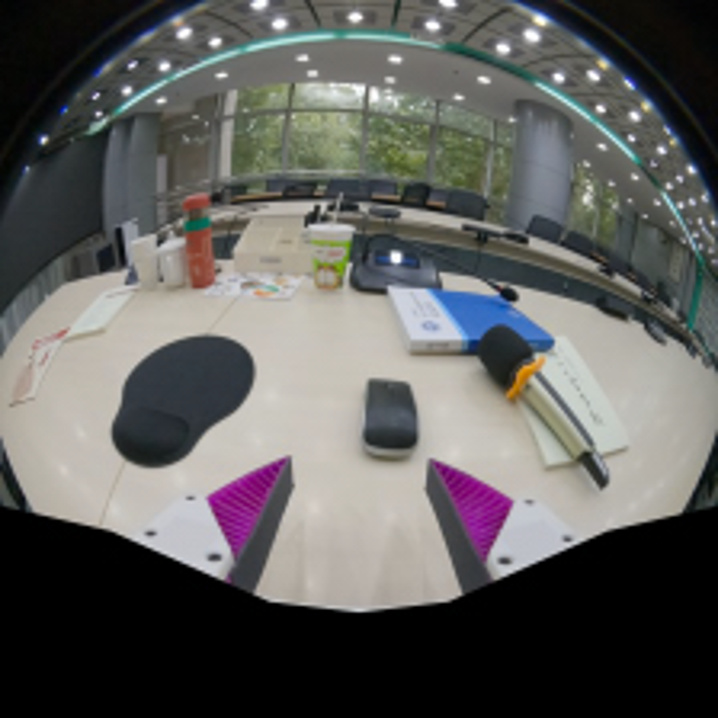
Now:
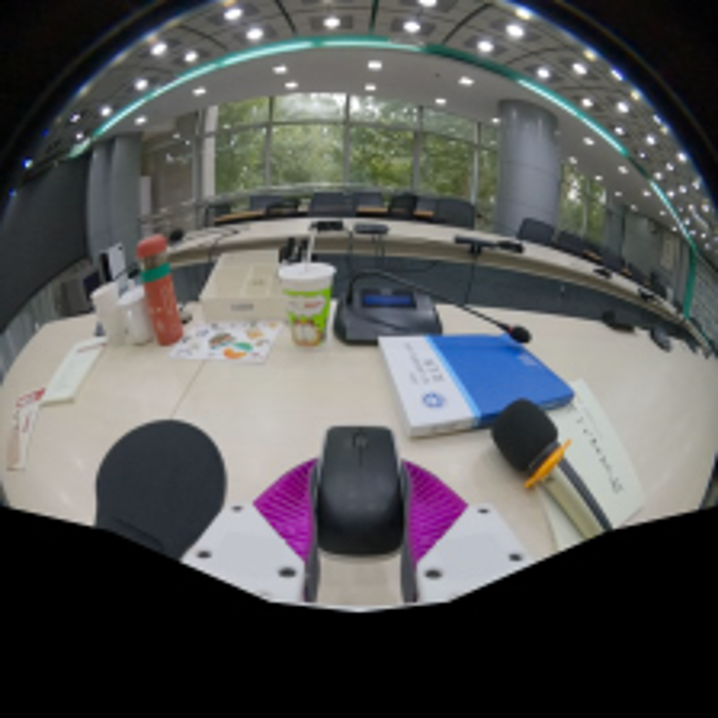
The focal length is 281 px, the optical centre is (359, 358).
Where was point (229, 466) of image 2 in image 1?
[258, 364]
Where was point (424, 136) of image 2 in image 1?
[441, 130]
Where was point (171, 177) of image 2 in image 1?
[187, 158]
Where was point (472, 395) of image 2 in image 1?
[463, 328]
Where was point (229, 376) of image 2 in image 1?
[259, 308]
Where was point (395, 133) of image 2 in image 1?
[413, 125]
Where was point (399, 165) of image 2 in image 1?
[414, 156]
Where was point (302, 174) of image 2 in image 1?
[318, 161]
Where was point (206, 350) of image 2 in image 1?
[238, 291]
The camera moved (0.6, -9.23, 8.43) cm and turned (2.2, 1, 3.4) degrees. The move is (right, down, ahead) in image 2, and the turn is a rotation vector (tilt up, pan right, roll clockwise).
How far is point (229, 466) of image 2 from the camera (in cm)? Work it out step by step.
Same point in image 1: (258, 364)
Lens distortion: too large to triangulate
Depth: about 27.8 cm
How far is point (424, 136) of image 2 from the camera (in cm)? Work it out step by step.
Same point in image 1: (441, 130)
Lens distortion: too large to triangulate
Depth: about 375.6 cm
